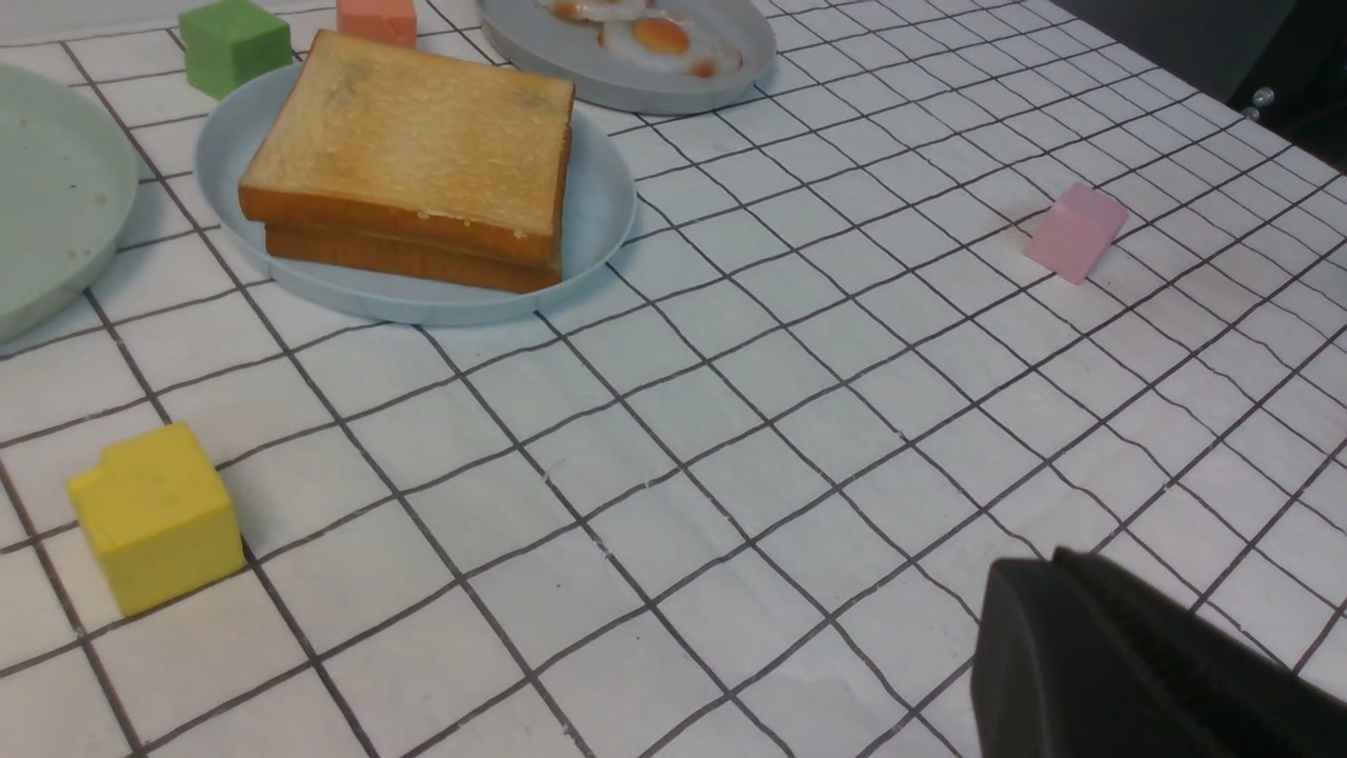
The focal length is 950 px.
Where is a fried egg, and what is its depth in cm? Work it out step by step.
Location: (661, 43)
Edge pixels: (599, 36), (738, 49)
Apparent size = sqrt((738 - 599)**2 + (49 - 36)**2) = 140 px
True size ~ 9.3 cm
Depth = focal length * true size / apparent size = 950 * 9.3 / 140 = 63.1 cm
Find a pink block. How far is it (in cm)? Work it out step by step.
Location: (1087, 217)
Edge pixels: (1052, 271), (1101, 193)
Apparent size = sqrt((1101 - 1052)**2 + (271 - 193)**2) = 92 px
True size ~ 4.9 cm
Depth = focal length * true size / apparent size = 950 * 4.9 / 92 = 50.6 cm
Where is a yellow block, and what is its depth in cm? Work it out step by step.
Location: (152, 496)
Edge pixels: (125, 440), (189, 590)
Apparent size = sqrt((189 - 125)**2 + (590 - 440)**2) = 163 px
True size ~ 4.7 cm
Depth = focal length * true size / apparent size = 950 * 4.7 / 163 = 27.4 cm
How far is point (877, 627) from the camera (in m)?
0.330
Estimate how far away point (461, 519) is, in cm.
32.3
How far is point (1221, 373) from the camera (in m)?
0.492
